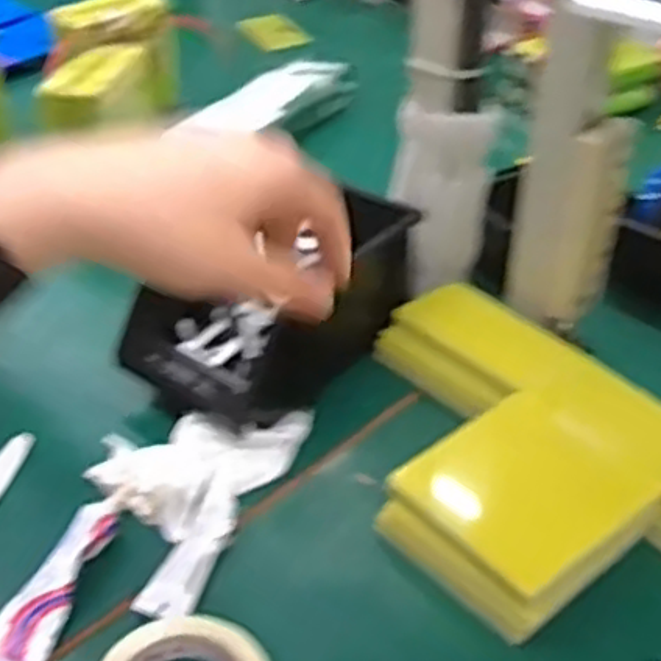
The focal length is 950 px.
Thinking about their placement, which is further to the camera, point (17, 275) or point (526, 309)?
point (526, 309)

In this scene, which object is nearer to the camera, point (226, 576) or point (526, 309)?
point (226, 576)

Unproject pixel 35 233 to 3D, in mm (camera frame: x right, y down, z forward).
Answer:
(-96, -32, 305)

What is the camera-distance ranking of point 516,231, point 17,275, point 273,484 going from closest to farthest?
point 17,275 < point 273,484 < point 516,231

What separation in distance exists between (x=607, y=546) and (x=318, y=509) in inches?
8.06

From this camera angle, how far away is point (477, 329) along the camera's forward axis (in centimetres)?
81.0

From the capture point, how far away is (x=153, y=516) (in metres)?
0.704

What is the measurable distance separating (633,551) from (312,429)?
0.264 metres

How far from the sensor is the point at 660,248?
3.044 ft

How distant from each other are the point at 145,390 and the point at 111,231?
56.4 centimetres

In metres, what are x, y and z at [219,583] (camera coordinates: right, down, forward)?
(-0.078, 0.178, 0.660)

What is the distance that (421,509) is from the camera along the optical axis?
689mm

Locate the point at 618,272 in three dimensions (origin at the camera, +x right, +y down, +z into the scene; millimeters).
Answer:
(273, -55, 936)

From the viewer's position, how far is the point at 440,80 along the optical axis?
0.814m

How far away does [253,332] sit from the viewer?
828mm

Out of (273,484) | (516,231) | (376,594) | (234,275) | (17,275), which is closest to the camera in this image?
(17,275)

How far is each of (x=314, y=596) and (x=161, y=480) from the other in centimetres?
14.8

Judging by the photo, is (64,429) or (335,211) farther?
(64,429)

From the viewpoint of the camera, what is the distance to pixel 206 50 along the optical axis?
1.437 metres

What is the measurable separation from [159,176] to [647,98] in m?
1.061

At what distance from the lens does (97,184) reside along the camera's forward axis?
31.4cm

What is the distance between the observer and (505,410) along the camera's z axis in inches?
29.61

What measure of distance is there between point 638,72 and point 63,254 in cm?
107.4
